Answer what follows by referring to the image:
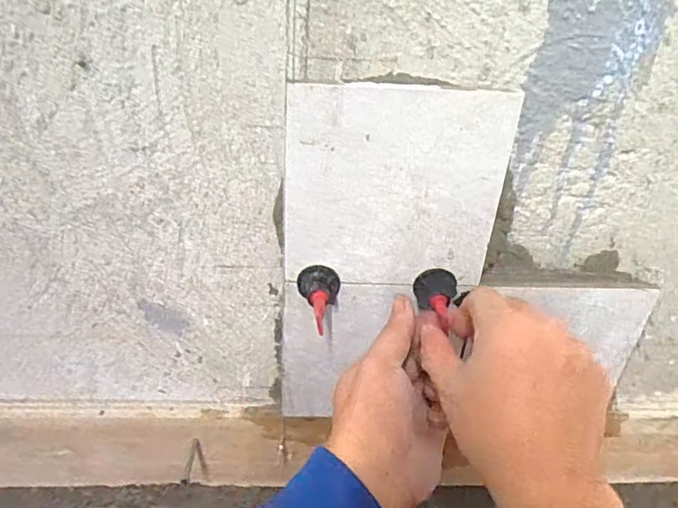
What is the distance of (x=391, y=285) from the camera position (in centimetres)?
40.5

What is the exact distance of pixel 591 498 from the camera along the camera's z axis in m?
0.253

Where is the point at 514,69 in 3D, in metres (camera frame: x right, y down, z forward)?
(0.113, -0.118, 0.342)

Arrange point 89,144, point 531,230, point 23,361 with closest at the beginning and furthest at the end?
point 89,144 → point 531,230 → point 23,361

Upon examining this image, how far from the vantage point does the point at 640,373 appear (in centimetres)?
49.4

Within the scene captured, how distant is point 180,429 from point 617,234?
402 millimetres

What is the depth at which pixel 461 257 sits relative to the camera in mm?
393

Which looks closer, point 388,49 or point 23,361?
point 388,49

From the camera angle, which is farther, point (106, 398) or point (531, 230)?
point (106, 398)

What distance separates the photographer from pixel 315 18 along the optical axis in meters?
0.321

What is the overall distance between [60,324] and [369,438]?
276 millimetres

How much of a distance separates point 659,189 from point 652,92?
0.252ft

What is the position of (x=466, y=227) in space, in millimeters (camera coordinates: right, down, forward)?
(91, -19, 379)

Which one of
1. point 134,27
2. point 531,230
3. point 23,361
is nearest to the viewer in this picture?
point 134,27

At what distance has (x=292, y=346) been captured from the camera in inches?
17.06

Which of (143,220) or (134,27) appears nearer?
(134,27)

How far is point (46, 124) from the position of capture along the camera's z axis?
0.347 meters

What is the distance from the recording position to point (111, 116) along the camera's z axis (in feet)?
1.134

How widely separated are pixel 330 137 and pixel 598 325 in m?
0.273

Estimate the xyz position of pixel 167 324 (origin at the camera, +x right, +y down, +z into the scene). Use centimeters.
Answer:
(-14.1, 5.8, 43.9)

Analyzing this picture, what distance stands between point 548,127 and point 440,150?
81 mm

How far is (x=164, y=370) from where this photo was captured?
466 mm

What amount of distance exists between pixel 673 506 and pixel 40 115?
0.737 metres
